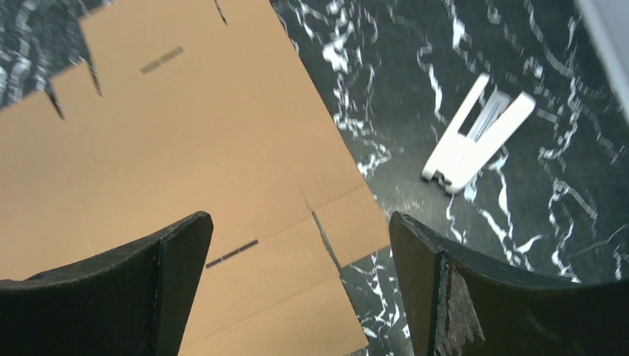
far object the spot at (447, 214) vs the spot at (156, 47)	the spot at (156, 47)
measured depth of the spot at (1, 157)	41.0 cm
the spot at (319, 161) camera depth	32.3 cm
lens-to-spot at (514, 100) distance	29.7 cm
